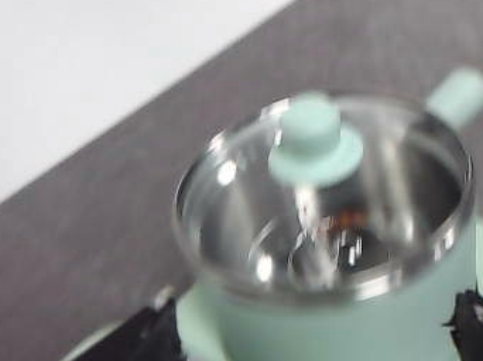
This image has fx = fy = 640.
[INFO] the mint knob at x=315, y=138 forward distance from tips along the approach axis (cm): 18.8
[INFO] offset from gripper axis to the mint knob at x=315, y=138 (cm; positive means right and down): (-0.2, 2.8)
